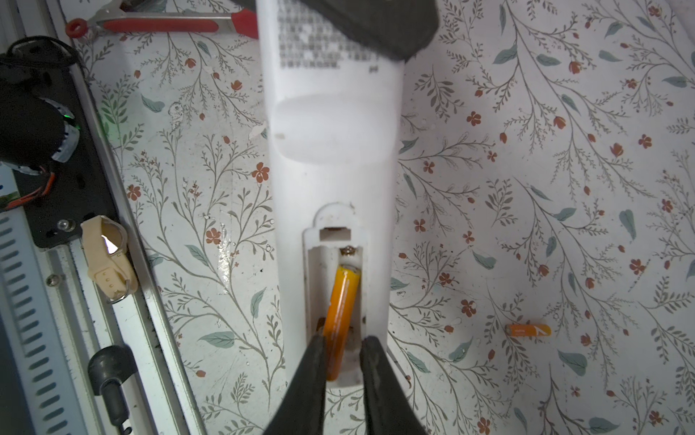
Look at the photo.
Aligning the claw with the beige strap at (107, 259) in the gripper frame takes 20.4 centimeters left and 4.3 centimeters down.
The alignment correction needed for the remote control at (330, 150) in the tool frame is 0.4 centimeters left and 6.7 centimeters up.
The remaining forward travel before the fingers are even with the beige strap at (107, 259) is 11.0 centimeters.
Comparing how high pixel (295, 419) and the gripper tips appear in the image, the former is lower.
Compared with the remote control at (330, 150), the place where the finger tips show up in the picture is lower.
